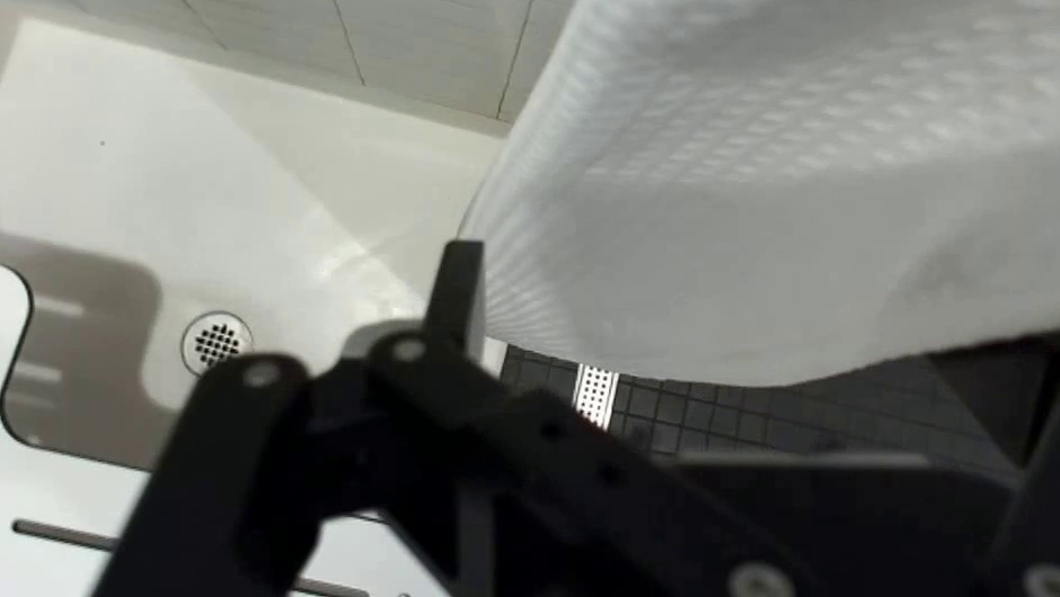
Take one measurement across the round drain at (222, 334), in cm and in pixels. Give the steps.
Actual size ≈ 12.2 cm
Endpoints: (182, 353), (245, 325)
Size in pixels = sqrt((245 - 182)^2 + (353 - 325)^2) = 69 px
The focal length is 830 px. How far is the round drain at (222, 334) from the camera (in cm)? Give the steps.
Distance = focal length * actual size / size in pixels = 830 * 12.2 / 69 = 146.8 cm
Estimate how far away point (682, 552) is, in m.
0.072
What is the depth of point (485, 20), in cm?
99.3
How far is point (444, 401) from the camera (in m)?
0.103
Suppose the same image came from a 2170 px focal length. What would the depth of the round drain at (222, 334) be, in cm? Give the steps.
Distance = focal length * actual size / size in pixels = 2170 * 12.2 / 69 = 383.7 cm
